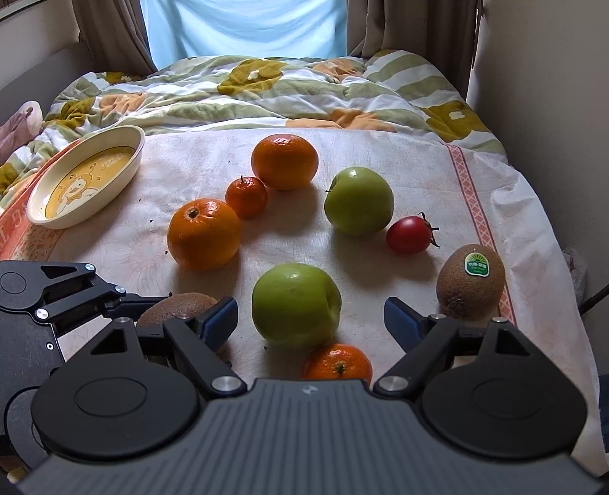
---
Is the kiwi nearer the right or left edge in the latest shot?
Right.
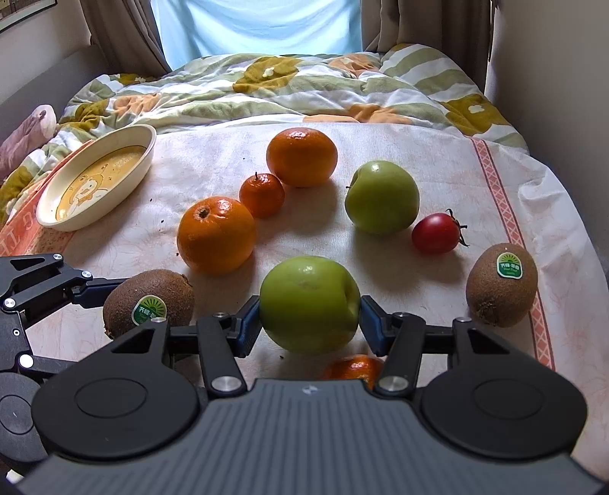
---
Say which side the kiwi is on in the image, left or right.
Right.
